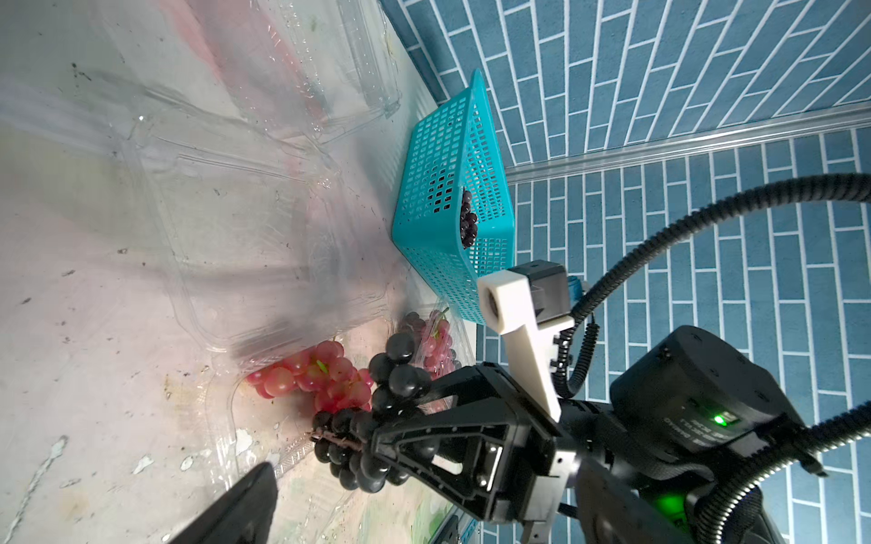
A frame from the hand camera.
To get the tool pointing straight at the teal basket at 455,161, which way do I go and by how much?
A. left 3.4 cm, down 5.2 cm
B. right 3.4 cm, up 5.2 cm
C. left 3.4 cm, up 5.2 cm
D. right 3.4 cm, down 5.2 cm
B
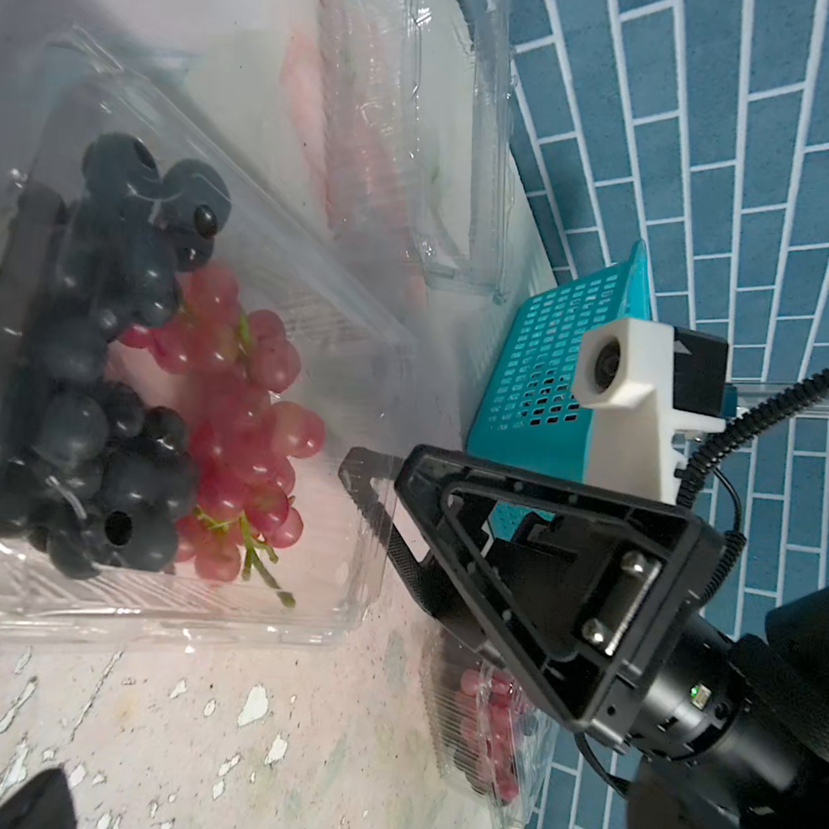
To get the tool pointing straight at the red-grape container at 158,376, which way do I go and by how much?
A. right 6.3 cm, down 2.5 cm
B. right 6.3 cm, up 2.5 cm
C. left 6.3 cm, up 2.5 cm
D. left 6.3 cm, down 2.5 cm
C
